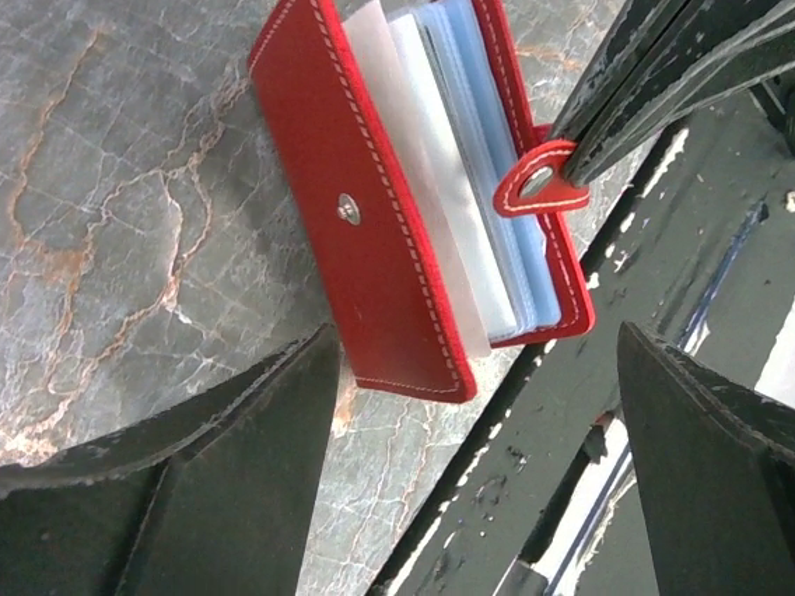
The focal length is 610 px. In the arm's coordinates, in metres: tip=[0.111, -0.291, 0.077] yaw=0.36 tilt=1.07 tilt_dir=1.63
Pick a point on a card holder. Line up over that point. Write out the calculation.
Card holder: pixel (345, 175)
Spot straight below the gripper: (449, 337)
Error right in the picture ≈ -0.027 m
Error up in the picture ≈ 0.042 m
Picture right, in the arm's axes = (cos(yaw), sin(yaw)) = (cos(0.36), sin(0.36)) = (0.936, 0.352)
Picture up, in the arm's axes = (-sin(yaw), cos(yaw)) = (-0.352, 0.936)
Move = error right × picture right + error up × picture up = -0.027 × (0.936, 0.352) + 0.042 × (-0.352, 0.936) = (-0.040, 0.030) m
Target = tip + move = (0.111, -0.291) + (-0.040, 0.030) = (0.071, -0.261) m
Length of the move = √((-0.040)² + 0.030²) = 0.050 m
Already lined up (within 0.02 m)? 0.050 ≥ 0.02, so no
